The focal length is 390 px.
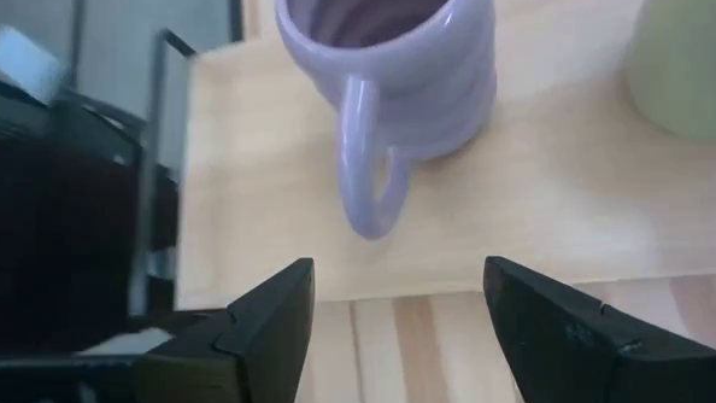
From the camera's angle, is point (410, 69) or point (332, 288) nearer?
point (410, 69)

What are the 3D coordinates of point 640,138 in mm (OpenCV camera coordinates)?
(144, -32, 197)

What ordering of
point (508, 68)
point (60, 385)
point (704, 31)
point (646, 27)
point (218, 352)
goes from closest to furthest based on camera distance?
point (60, 385) → point (218, 352) → point (704, 31) → point (646, 27) → point (508, 68)

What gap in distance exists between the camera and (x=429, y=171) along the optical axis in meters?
0.229

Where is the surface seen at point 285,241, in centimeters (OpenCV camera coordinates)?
(-4.6, 2.6, 25.0)

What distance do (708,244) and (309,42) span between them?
200 millimetres

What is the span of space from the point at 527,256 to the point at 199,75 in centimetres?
26.9

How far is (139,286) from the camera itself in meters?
0.239

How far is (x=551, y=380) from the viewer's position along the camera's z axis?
0.244 ft

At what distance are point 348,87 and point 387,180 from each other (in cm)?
8.6

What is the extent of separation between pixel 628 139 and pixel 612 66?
1.66 inches

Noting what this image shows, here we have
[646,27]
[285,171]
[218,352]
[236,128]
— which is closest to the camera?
[218,352]

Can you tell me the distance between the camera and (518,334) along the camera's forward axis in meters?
0.086

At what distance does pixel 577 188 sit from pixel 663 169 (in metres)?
0.040

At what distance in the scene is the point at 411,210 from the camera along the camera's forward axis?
22.8 cm

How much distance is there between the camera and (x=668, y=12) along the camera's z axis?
0.499ft

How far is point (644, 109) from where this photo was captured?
195 millimetres

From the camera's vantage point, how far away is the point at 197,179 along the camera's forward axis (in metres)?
0.285

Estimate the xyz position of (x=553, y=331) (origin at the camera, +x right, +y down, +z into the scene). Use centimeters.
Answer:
(3.7, 2.4, 7.3)

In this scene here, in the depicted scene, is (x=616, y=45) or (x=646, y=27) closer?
(x=646, y=27)

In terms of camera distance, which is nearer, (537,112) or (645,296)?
(537,112)

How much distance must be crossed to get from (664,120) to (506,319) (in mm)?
165

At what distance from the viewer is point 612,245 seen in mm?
190
